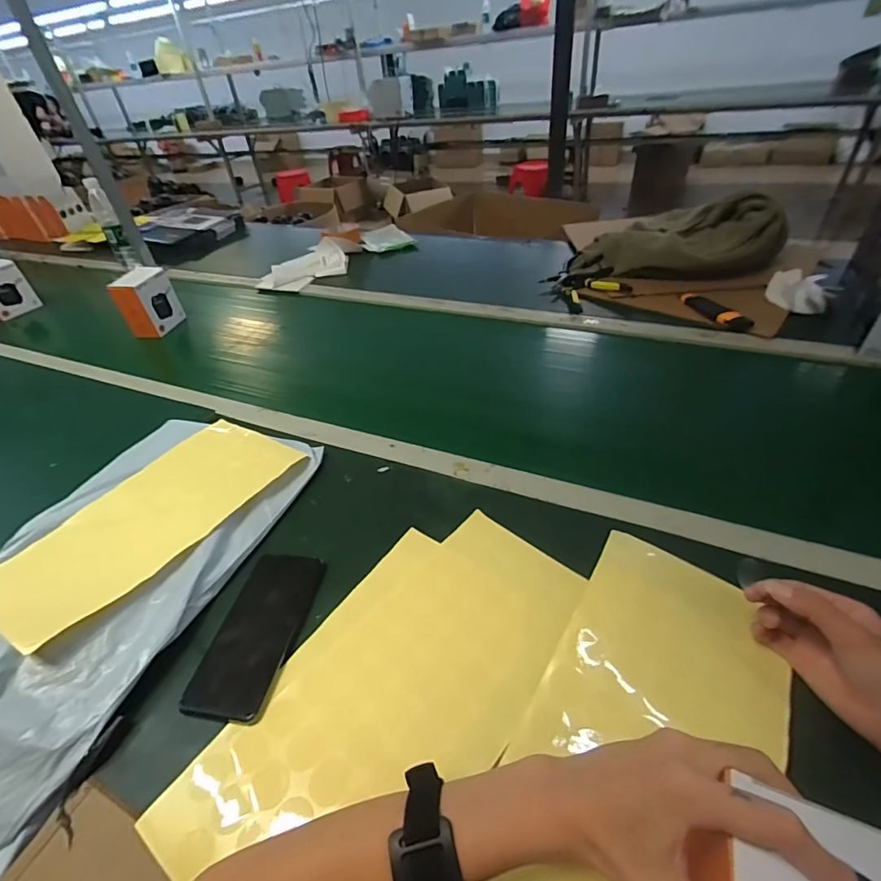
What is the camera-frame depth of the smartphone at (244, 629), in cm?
42.1
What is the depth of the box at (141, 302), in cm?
96.6
